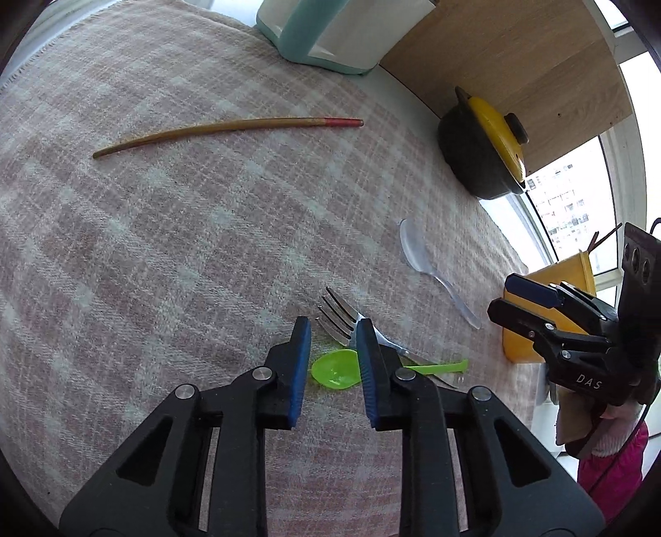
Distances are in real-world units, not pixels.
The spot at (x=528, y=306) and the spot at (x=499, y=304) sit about 179 millimeters from each other.
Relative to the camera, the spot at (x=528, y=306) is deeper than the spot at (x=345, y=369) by 117 millimeters.
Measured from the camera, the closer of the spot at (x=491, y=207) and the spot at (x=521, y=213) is the spot at (x=491, y=207).
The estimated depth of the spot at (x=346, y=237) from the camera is 174 millimeters.
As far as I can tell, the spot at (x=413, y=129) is 284 millimeters from the camera.
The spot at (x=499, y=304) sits 148 millimeters from the camera.
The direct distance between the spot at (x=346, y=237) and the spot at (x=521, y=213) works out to 618 millimeters.
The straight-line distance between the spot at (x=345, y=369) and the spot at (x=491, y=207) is 379 millimeters.
